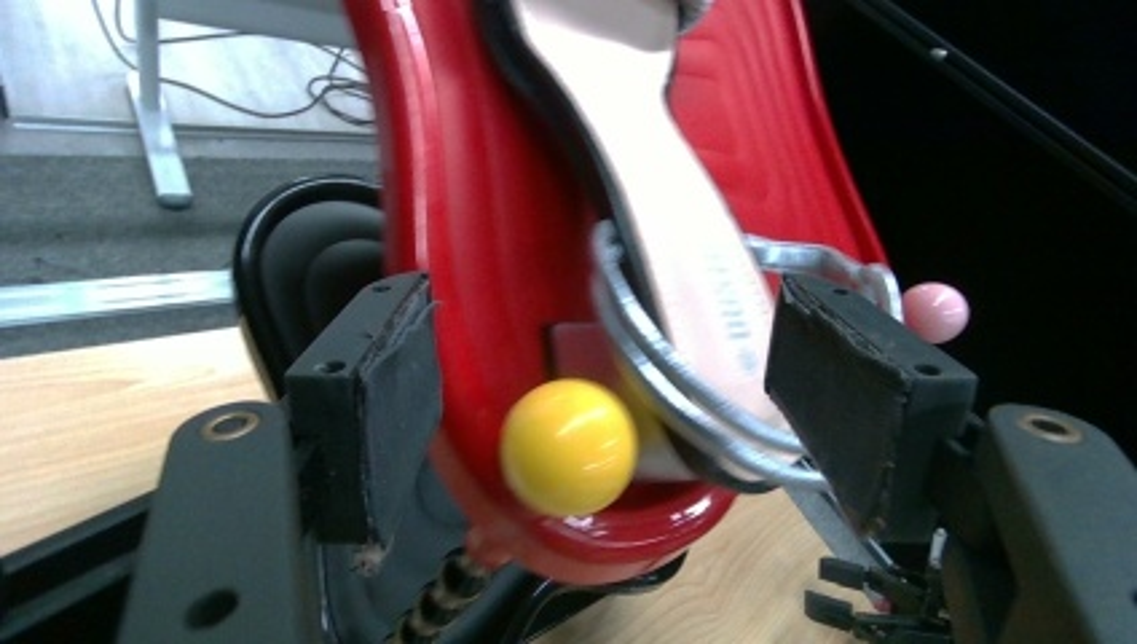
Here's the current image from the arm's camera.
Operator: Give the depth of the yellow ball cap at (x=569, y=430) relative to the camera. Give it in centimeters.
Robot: It's about 12.7 centimeters away.
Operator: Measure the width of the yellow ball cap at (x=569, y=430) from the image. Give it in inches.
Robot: Somewhere near 1.2 inches.
